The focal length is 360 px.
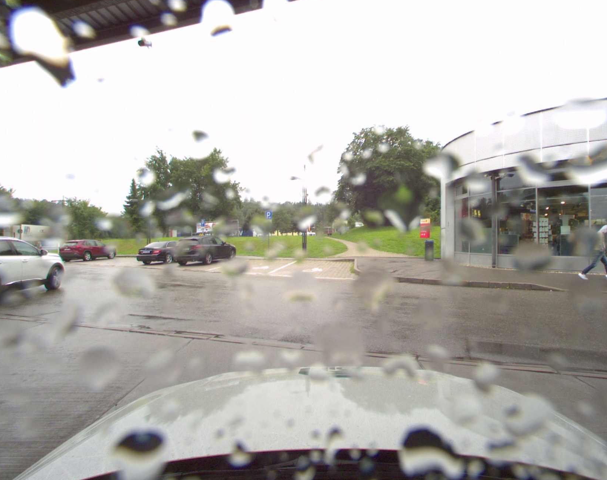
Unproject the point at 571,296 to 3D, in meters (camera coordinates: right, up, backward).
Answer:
(6.26, -1.29, -8.06)

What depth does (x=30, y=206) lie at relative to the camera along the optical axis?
8245 cm

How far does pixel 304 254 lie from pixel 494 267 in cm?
1235

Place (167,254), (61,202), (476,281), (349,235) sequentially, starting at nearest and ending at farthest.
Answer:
(476,281) → (167,254) → (349,235) → (61,202)

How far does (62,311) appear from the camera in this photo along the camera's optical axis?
795cm

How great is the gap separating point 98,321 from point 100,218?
8511cm

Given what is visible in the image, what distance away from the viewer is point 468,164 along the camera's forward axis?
1427 cm

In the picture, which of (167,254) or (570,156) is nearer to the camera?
(570,156)

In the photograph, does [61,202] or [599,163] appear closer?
[599,163]

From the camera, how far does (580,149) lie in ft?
35.9

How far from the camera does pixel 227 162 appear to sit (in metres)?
56.5

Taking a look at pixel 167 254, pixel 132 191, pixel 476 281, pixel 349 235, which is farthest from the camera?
pixel 132 191

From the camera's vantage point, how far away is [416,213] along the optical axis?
138 feet

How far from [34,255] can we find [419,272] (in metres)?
11.3

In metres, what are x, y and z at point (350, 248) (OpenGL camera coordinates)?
(3.43, -0.59, -25.73)

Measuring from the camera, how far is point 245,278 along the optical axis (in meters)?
13.1

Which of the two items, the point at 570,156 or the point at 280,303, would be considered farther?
the point at 570,156

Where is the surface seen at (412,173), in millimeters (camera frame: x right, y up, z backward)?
(15070, 9062, -48522)

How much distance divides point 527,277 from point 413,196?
30.9m

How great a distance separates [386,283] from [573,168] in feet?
27.6

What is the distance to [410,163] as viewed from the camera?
39550 mm

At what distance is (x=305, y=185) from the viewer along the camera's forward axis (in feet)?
76.4

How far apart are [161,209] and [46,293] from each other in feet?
152
